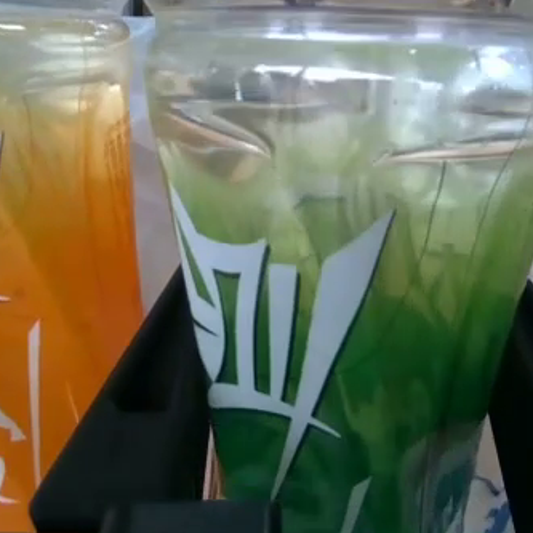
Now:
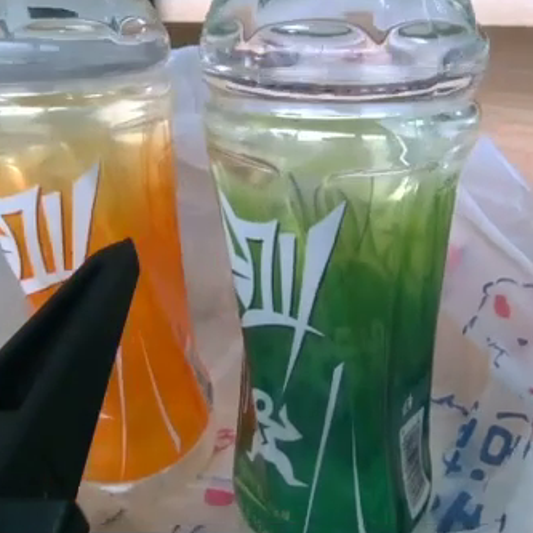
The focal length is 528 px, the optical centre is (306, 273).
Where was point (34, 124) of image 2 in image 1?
out of view
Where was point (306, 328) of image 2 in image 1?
[309, 422]
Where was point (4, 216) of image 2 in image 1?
out of view
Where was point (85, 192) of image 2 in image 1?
out of view
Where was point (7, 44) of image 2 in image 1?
out of view
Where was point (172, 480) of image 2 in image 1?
out of view
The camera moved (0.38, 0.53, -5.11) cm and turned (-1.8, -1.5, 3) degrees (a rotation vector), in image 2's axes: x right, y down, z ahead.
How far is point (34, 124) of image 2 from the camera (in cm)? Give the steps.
In image 1: out of view, so can't triangulate
Depth ≈ 13.8 cm
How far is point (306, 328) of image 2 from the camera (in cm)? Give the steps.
In image 1: (309, 422)
Lens distortion: small
Without the rotation = (309, 422) rotated by (1.8, 1.5, -3) degrees = (330, 404)
Shift in y = 404 − 328 = 76 px
Pixels from centre = 404 − 273 = 131 px
Depth = (focal length × move down − pixels from centre × move ahead) ÷ shift = (528 × 0.53 − 131 × (-5.11)) ÷ 76 = (279.84 − (-669.41)) ÷ 76 = 949.25 ÷ 76 = 12.5 cm
